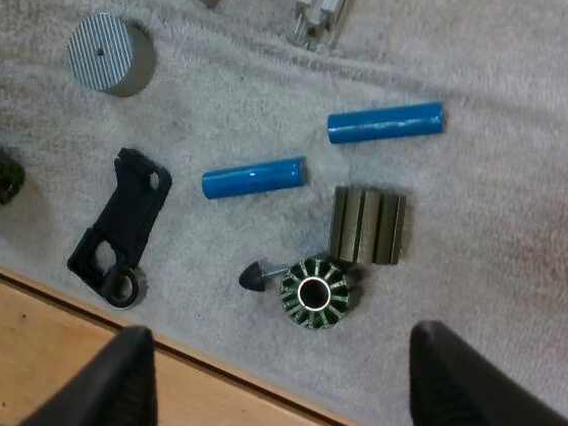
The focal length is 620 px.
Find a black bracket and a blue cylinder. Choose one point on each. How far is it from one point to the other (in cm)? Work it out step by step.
Black bracket: pixel (124, 222), depth: about 41.3 cm
Blue cylinder: pixel (415, 119), depth: about 34.7 cm
Gap in the image plane: about 18.6 cm
Depth gap = 41.3 - 34.7 = 6.6 cm
Total distance = sqrt(gap in the image plane^2 + depth gap^2) = sqrt(18.6^2 + 6.6^2) = 19.7 cm
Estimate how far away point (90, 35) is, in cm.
40.4
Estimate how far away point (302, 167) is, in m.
0.383
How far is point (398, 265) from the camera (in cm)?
36.4
